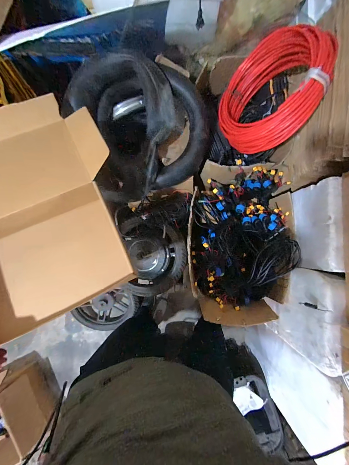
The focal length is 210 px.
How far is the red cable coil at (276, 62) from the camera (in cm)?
71.9
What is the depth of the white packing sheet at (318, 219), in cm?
69.6
